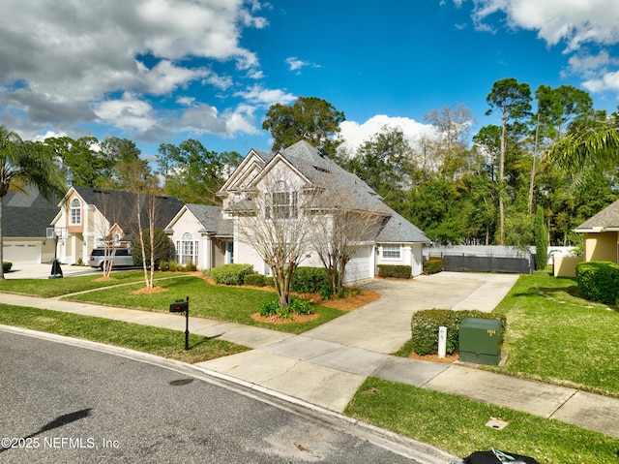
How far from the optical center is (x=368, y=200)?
2544 cm

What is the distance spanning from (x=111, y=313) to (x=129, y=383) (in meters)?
8.40

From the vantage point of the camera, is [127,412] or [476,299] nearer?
[127,412]

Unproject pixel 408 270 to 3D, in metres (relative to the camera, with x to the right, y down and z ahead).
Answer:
(6.95, 2.71, 26.08)

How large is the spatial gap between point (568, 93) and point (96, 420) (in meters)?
54.8

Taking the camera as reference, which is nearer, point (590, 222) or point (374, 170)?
point (590, 222)

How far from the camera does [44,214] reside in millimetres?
39438

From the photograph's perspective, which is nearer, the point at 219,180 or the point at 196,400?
the point at 196,400

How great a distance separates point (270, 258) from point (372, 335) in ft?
15.8

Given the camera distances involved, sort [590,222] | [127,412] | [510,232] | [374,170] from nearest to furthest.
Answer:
[127,412] < [590,222] < [510,232] < [374,170]

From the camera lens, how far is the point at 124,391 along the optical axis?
24.8ft

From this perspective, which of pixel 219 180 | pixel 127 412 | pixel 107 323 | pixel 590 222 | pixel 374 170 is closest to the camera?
pixel 127 412

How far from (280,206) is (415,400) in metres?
9.91

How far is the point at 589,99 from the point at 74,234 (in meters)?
59.1

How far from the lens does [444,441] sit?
5641mm

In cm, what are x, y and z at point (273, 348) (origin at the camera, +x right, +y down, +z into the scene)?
(-104, 333, 1069)

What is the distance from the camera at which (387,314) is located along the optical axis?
15242 millimetres

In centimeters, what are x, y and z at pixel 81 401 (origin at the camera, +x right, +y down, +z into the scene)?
(-431, 321, 705)

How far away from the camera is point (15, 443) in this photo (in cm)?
561

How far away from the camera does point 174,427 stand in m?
6.11

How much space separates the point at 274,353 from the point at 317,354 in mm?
1199

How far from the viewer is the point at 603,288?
1560cm

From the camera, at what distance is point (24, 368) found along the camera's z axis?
888cm
